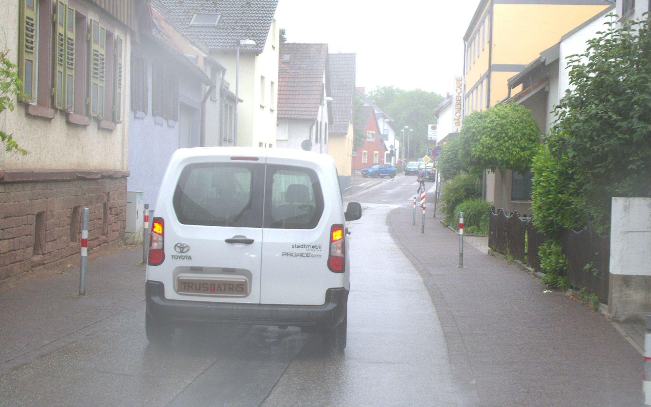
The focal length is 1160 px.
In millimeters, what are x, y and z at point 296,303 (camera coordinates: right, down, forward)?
(-220, 855, 9577)

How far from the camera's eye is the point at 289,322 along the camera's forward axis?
943cm

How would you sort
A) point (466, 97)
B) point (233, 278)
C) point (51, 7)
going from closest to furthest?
point (233, 278) → point (51, 7) → point (466, 97)

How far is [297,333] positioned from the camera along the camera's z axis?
373 inches

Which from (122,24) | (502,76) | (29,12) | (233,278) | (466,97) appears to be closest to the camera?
(233,278)

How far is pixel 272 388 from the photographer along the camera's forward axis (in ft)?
31.1

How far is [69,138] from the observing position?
54.5 feet

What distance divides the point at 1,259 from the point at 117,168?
6887 millimetres

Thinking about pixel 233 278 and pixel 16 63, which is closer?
pixel 233 278

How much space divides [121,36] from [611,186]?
1008 cm

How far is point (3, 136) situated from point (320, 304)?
4792 millimetres

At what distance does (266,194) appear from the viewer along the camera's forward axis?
9.61 meters

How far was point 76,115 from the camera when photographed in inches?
655

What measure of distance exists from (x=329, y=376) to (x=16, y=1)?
6665 millimetres

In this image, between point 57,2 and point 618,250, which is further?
point 57,2

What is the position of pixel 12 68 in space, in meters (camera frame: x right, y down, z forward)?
(-3.37, -1.41, 12.59)

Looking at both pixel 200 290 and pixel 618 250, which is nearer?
pixel 200 290

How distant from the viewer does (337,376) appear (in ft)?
30.8

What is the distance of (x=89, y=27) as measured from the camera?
59.3ft

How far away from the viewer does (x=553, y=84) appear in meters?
35.3

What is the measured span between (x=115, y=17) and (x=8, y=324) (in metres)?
9.52

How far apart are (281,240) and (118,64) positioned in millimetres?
11655

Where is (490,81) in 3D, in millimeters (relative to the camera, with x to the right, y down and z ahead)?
(7806, -5488, 54394)
